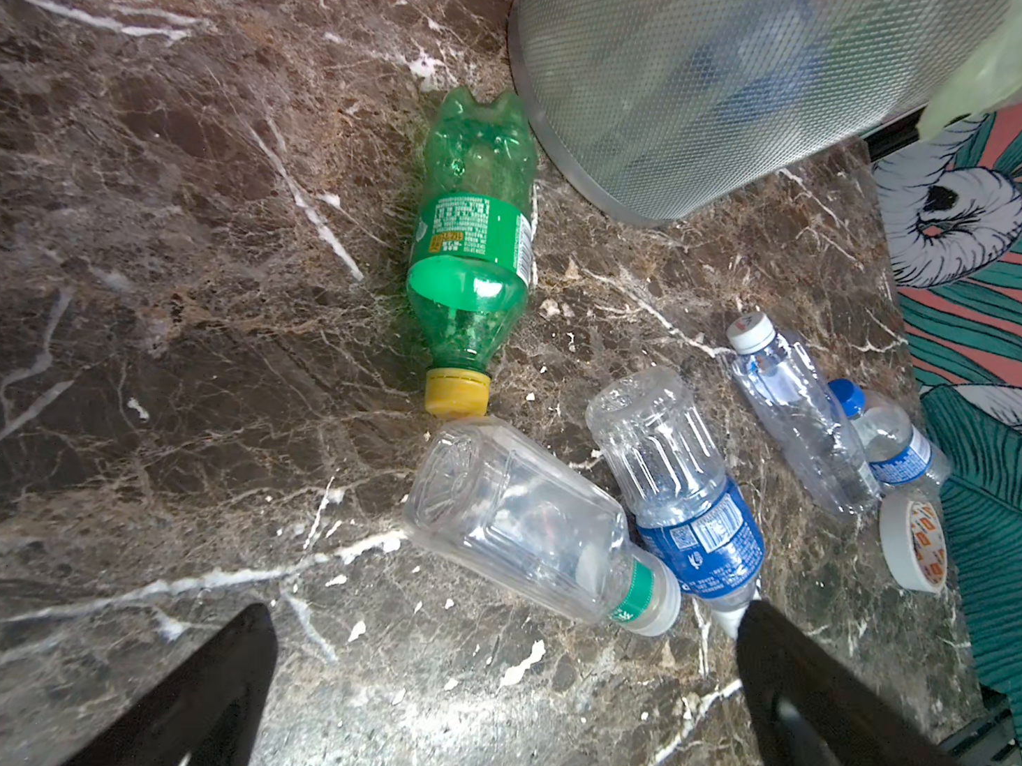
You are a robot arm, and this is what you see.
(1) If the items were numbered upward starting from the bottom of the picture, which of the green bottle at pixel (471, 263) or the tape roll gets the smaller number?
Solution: the tape roll
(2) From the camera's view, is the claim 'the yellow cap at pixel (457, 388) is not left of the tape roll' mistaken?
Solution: yes
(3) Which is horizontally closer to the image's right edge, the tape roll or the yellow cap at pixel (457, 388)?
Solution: the tape roll
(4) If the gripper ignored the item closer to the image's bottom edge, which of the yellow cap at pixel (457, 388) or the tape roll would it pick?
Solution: the yellow cap
